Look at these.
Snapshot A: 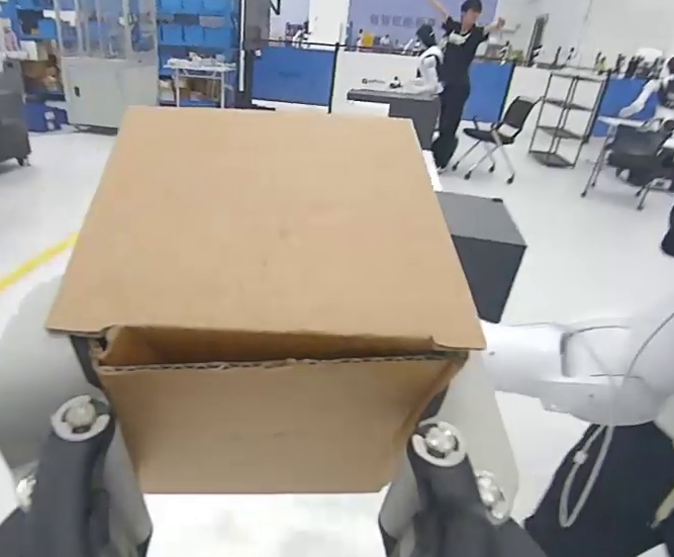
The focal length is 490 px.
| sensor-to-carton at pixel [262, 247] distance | 11 cm |
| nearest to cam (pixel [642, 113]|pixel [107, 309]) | Pixel [107, 309] |
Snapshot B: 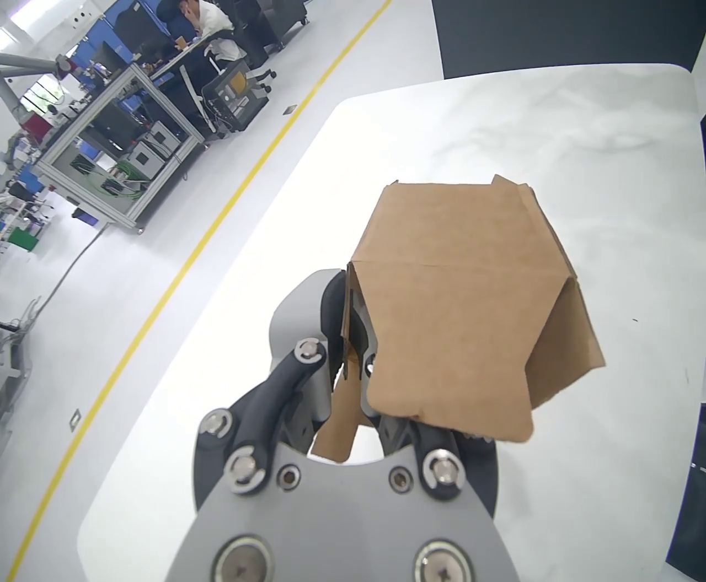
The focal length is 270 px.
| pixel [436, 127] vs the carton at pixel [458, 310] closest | The carton at pixel [458, 310] |
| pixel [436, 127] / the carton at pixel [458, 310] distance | 45 cm |
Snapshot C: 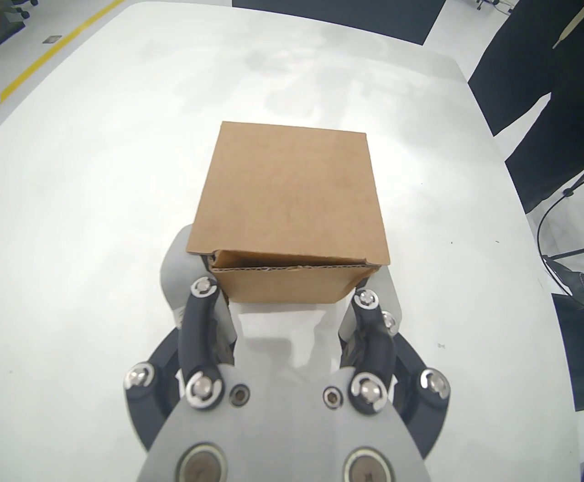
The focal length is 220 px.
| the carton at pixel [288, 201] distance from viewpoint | 10 cm |
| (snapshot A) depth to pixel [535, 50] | 730 cm |
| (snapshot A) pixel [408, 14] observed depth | 702 cm |
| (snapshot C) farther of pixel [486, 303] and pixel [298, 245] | Pixel [486, 303] |
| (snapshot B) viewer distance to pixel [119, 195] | 223 cm |
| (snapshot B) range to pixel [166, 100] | 226 cm |
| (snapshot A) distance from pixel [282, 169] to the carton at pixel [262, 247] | 3 cm |
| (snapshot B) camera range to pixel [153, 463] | 36 cm |
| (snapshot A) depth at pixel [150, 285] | 9 cm |
